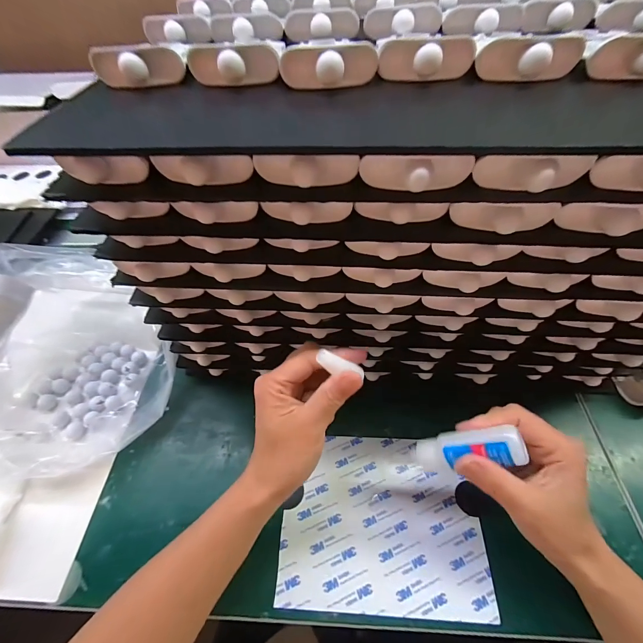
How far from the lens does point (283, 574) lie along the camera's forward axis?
0.267m

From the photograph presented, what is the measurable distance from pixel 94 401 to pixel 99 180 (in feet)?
0.888

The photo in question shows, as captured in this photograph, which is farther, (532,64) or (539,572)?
(539,572)

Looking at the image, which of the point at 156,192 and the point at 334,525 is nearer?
the point at 156,192

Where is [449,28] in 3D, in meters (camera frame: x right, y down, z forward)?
(0.099, -0.228, 0.247)

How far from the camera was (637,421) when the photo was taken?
34.2 centimetres

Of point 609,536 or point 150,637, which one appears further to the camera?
point 609,536

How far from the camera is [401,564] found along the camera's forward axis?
26.9 cm

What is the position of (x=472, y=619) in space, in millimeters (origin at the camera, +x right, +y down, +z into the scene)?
(117, 231, 247)

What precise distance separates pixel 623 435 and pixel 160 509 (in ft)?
1.534

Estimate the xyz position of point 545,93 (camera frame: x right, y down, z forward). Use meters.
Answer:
(0.138, -0.140, 0.195)

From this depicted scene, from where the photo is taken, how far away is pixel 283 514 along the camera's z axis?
0.293m

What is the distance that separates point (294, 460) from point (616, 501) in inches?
12.11

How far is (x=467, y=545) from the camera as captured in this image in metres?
0.275

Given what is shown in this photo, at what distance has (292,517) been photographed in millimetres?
292

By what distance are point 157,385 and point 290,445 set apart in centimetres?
21.9

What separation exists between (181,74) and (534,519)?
383mm

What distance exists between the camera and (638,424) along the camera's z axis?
33.9 cm

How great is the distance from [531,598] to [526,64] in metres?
0.379

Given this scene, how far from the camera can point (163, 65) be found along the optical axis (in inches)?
8.16

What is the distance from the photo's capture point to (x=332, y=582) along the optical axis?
26.3cm

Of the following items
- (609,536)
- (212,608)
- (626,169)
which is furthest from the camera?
(609,536)

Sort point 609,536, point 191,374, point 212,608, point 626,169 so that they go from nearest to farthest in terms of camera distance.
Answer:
point 626,169, point 212,608, point 609,536, point 191,374
